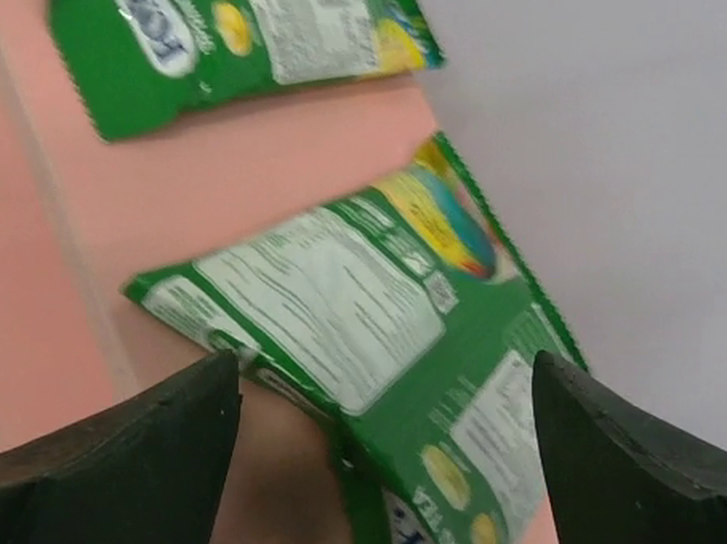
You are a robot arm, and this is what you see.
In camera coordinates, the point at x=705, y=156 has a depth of 30.3 centimeters.
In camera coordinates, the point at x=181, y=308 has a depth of 15.9 centimeters.
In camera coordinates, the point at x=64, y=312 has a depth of 33.1 centimeters.
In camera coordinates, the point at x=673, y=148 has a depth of 31.3 centimeters.
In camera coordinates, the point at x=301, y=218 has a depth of 19.5 centimeters.
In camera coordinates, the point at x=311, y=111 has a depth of 24.7 centimeters.
